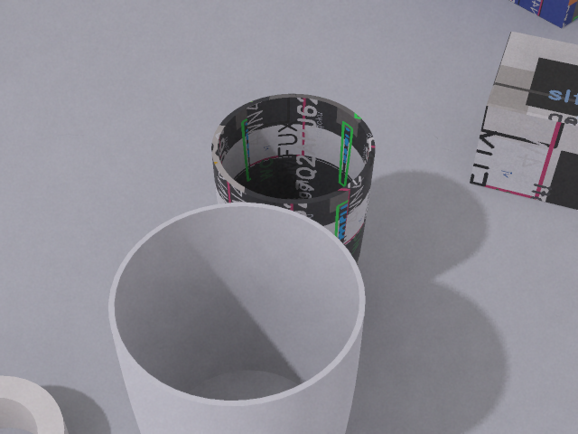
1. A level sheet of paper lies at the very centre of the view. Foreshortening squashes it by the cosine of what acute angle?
43 deg
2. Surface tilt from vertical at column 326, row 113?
1 deg
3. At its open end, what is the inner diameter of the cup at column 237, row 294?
6.4 cm
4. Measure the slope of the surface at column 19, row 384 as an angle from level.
0 deg
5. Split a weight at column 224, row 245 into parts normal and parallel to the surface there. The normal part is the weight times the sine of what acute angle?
0 deg
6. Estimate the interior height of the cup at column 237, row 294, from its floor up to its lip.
7.8 cm
